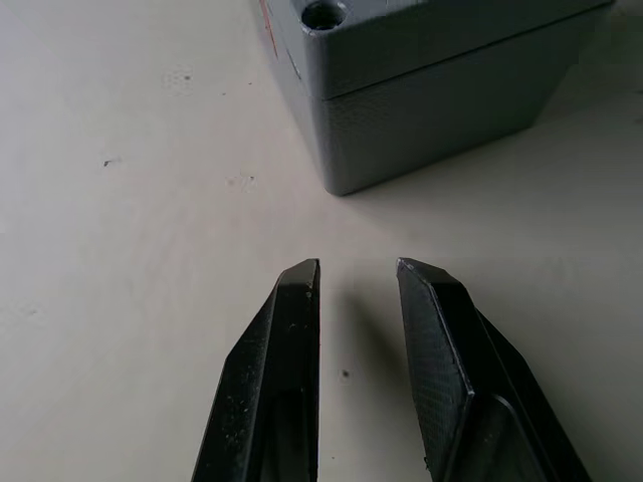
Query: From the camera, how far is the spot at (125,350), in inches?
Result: 4.3 inches
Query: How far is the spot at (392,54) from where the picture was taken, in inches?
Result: 2.9 inches
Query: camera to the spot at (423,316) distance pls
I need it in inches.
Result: 3.0 inches
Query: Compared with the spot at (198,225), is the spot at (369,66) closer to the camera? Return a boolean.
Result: true
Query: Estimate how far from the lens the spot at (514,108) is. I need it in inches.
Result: 4.3 inches
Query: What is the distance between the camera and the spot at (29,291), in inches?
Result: 4.7 inches
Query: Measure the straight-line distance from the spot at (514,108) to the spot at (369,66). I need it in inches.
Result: 2.2 inches
